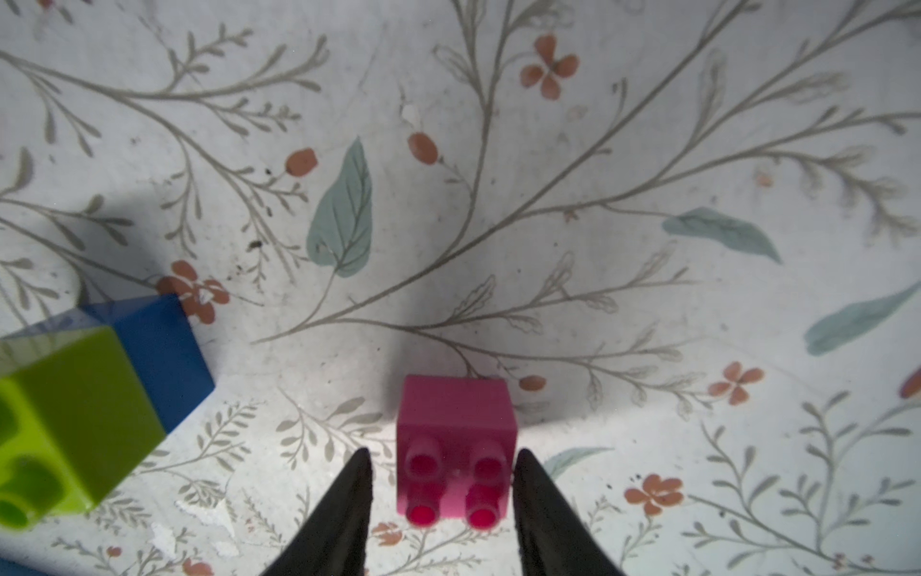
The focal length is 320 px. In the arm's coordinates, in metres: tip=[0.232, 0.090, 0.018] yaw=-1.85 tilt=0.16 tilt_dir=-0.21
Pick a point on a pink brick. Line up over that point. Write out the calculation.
Pink brick: pixel (456, 424)
Where the gripper would land: (449, 466)
Offset right in the image ~ 0.002 m
Offset up in the image ~ 0.019 m
Image right, in the arm's axes = (cos(yaw), sin(yaw)) = (cos(-1.85), sin(-1.85)) = (-0.276, -0.961)
Image up, in the arm's axes = (-sin(yaw), cos(yaw)) = (0.961, -0.276)
Move = offset right * image right + offset up * image up = 0.002 * (-0.276, -0.961) + 0.019 * (0.961, -0.276) = (0.018, -0.007) m
Goal = tip + move = (0.232, 0.090) + (0.018, -0.007) = (0.250, 0.083) m
Distance to move = sqrt(0.018**2 + (-0.007)**2) = 0.019 m
Lined up before the move (within 0.02 m)? 0.019 < 0.02, so yes
